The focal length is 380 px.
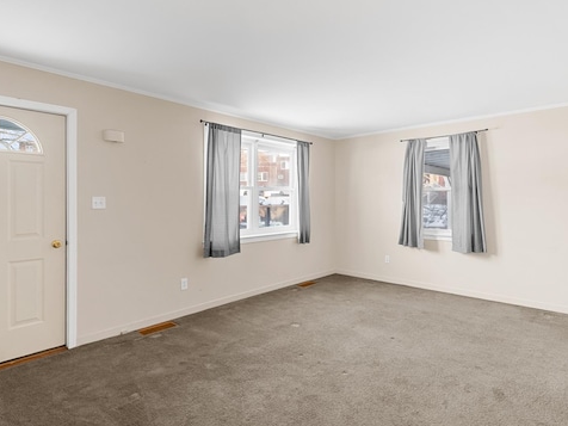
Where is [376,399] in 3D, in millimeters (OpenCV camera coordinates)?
(609, 1229, 2516)

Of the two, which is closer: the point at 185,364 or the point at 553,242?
the point at 185,364

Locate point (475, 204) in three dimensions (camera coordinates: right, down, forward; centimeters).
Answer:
(243, -11, 485)

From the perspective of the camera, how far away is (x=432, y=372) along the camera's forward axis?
2.90m

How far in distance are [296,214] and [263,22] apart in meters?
3.68

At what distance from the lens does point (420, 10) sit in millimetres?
2248

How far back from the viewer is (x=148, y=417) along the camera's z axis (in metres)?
2.28

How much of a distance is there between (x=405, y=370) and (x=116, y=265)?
2.74m

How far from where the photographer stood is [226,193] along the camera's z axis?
4559 mm

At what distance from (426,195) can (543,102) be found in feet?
5.96

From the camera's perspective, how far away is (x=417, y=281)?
559 cm

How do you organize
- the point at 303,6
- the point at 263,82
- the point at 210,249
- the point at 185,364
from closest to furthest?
the point at 303,6 → the point at 185,364 → the point at 263,82 → the point at 210,249

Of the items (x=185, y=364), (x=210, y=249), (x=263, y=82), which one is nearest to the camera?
(x=185, y=364)

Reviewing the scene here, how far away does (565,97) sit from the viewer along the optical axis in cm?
410

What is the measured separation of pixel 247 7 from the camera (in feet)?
7.27

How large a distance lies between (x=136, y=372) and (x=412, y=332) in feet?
8.41

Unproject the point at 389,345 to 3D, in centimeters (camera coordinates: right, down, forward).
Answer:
(95, 120, 345)

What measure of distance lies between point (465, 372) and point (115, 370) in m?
2.68

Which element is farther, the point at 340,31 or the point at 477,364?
the point at 477,364

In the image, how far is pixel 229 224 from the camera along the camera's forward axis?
15.1ft

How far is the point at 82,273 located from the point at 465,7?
356 centimetres

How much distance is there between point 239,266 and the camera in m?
4.89

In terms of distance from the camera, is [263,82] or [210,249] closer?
[263,82]
